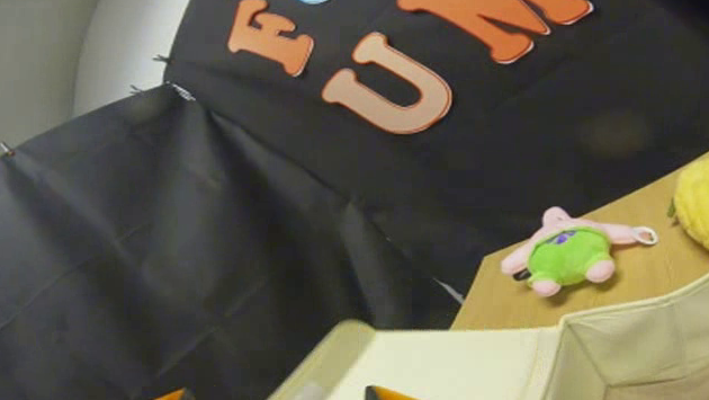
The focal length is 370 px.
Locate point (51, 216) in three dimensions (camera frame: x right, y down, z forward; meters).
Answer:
(-0.720, 0.009, 0.670)

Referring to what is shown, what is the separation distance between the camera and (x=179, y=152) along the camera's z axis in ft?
3.169

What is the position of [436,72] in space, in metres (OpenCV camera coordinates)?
(0.199, -0.342, 0.799)

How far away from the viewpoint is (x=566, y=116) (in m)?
0.685

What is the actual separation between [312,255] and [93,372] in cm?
67.8

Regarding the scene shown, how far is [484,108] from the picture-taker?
0.790 meters

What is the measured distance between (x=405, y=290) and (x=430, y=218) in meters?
0.269

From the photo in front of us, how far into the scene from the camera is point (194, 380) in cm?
67.0

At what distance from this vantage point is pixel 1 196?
60.3cm

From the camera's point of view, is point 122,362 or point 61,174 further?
point 61,174

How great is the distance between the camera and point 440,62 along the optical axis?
2.552 feet

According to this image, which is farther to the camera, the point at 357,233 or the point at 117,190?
the point at 357,233

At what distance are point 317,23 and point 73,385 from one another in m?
1.141

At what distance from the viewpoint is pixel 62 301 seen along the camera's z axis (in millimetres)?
587

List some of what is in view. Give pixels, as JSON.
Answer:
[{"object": "cream fabric storage box", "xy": [673, 375]}, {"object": "wooden table", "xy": [656, 280]}]

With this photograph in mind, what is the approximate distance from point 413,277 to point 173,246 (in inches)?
28.38

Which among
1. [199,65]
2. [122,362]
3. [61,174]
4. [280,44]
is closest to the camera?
[122,362]

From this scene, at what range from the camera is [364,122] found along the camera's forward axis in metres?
0.974
